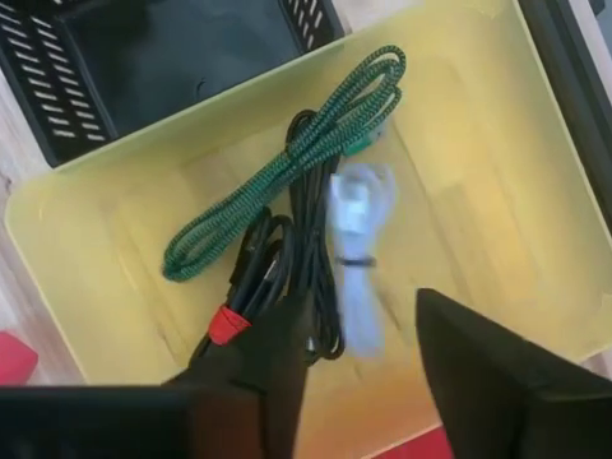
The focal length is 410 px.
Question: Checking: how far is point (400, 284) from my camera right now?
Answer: 25.6 centimeters

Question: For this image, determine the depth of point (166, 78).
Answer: 25.1 centimeters

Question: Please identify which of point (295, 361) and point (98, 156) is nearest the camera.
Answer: point (295, 361)

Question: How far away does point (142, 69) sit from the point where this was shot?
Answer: 25.1 centimeters

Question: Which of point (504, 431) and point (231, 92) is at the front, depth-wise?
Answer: point (504, 431)

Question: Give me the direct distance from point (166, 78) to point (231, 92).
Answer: 8.6 centimeters

